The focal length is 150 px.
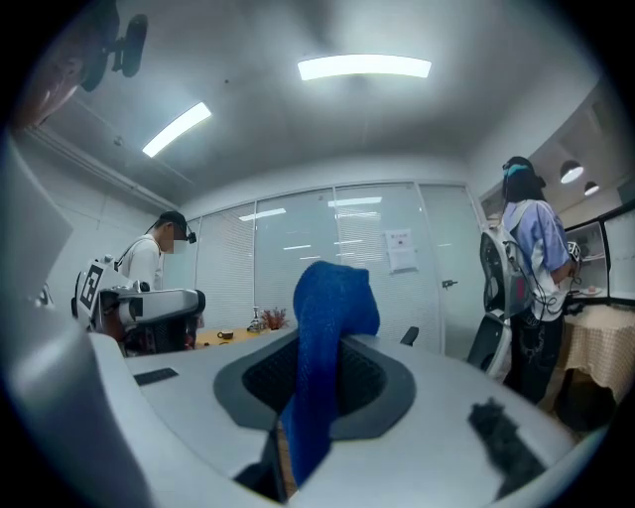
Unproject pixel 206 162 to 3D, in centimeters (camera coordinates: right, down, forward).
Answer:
(-200.0, -165.4, 201.7)

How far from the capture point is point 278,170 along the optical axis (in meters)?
1.993

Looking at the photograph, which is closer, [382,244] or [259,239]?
[382,244]

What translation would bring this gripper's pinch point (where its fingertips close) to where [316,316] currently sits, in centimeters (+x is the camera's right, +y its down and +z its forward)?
(0.4, -1.3, -1.2)

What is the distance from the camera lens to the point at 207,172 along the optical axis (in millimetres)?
2166

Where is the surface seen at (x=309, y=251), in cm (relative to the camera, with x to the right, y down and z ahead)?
(-12.4, -4.5, 172.2)

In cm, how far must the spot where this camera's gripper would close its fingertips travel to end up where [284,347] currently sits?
3.2

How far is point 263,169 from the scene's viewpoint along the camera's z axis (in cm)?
203.2

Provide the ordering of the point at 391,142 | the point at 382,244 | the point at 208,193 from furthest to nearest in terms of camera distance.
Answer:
the point at 208,193 → the point at 391,142 → the point at 382,244

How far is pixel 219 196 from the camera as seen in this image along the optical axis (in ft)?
6.788

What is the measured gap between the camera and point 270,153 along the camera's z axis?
6.742ft

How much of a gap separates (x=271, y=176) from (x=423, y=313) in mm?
2668

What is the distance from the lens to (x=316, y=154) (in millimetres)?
1961

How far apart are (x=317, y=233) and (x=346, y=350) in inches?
66.87

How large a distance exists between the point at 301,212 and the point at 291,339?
6.092 feet

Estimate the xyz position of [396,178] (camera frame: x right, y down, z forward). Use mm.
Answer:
(1027, -1039, 1745)

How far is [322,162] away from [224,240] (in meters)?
1.793

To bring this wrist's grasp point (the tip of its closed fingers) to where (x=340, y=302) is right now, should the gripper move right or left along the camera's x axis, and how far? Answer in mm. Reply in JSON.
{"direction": "right", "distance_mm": 21}

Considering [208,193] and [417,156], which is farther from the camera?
[208,193]

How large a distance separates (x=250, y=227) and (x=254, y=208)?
282 millimetres

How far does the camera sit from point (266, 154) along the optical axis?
2061mm

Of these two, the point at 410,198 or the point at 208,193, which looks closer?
the point at 410,198

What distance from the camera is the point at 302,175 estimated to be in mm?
1927

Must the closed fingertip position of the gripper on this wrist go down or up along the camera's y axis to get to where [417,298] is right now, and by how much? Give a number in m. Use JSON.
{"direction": "down", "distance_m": 0.422}

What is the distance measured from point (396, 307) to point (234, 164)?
318.9 centimetres

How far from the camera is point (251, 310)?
1.671 m

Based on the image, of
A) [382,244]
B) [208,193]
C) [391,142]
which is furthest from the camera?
[208,193]
